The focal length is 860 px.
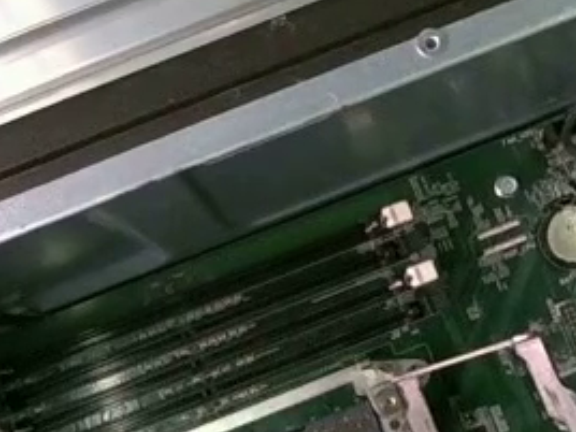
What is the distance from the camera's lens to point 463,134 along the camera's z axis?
272mm

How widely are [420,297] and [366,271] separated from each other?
0.066 ft

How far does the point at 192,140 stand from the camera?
0.461ft

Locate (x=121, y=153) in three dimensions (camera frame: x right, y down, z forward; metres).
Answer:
(-0.027, -0.010, 0.140)

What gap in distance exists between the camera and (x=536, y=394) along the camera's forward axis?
277 millimetres

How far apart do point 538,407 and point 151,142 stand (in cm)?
18.7

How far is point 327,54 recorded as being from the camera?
0.470 feet

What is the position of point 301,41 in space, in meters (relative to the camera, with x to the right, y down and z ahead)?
(0.002, -0.029, 0.142)

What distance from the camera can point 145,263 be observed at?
0.27 metres

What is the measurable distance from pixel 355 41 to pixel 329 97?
0.01 meters

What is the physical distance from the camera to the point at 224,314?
0.932 feet

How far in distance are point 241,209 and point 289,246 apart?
0.04 metres

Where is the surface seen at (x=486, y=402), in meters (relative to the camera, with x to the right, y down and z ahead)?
(0.065, 0.062, 0.278)

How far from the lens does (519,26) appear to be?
141 millimetres

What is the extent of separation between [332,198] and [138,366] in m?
0.09

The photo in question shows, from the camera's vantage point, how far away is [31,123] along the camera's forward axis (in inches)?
5.62

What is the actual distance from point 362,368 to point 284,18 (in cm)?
16.1

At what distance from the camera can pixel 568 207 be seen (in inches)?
11.08
